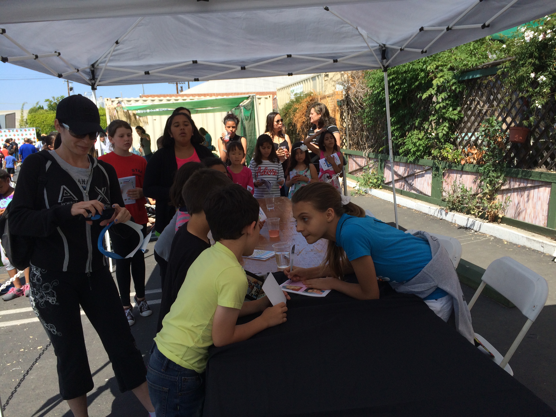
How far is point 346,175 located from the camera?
11.0 m

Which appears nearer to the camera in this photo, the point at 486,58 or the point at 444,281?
the point at 444,281

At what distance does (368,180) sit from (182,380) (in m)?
8.66

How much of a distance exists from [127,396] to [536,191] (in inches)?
216

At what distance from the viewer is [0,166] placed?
15.4 m

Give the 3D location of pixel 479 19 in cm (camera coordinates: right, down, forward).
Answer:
(181, -170, 346)

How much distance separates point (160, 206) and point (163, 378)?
2.07 metres

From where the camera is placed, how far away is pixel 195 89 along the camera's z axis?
28547mm

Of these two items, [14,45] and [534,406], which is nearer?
[534,406]

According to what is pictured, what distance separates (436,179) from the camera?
23.8ft

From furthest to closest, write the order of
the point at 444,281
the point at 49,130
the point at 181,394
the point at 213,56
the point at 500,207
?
the point at 49,130 → the point at 500,207 → the point at 213,56 → the point at 444,281 → the point at 181,394

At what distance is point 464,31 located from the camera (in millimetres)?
3621

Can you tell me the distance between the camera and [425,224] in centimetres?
643

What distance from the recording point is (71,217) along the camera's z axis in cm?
184

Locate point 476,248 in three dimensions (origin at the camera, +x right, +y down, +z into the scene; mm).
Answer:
(2641, 538, 5102)

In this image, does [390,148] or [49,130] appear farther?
[49,130]

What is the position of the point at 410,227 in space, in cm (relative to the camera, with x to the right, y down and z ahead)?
(218, 32, 631)

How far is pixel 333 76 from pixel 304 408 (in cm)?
1153

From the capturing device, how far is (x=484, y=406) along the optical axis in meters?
1.12

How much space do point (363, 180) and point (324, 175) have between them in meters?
4.59

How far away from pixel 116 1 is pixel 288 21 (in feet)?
7.89

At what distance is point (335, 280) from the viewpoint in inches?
77.2

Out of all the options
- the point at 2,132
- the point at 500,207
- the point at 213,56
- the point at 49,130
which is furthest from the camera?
the point at 49,130
